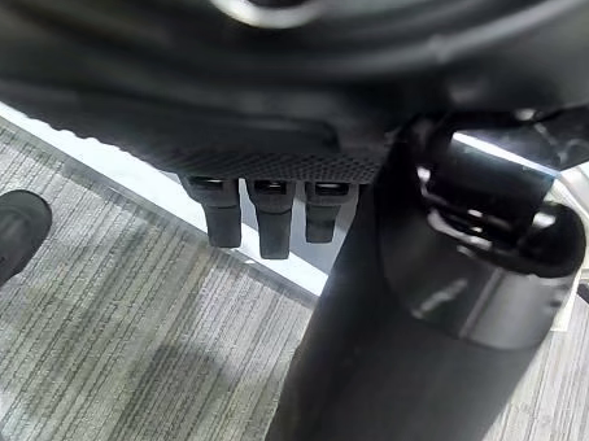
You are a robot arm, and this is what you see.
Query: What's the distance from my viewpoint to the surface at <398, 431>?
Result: 2.5 inches.
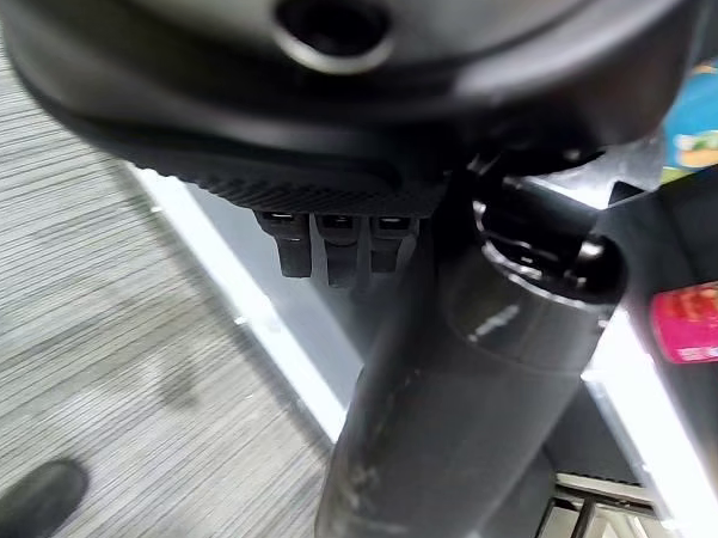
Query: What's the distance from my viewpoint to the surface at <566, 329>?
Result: 2.3 inches.
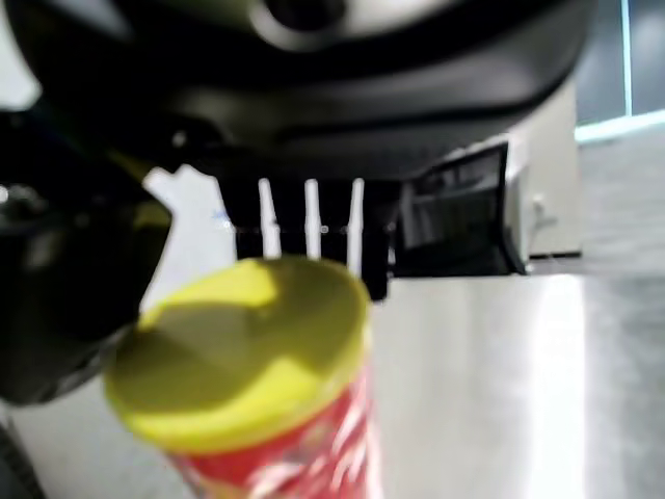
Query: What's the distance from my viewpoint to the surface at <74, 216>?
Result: 2.4 inches.
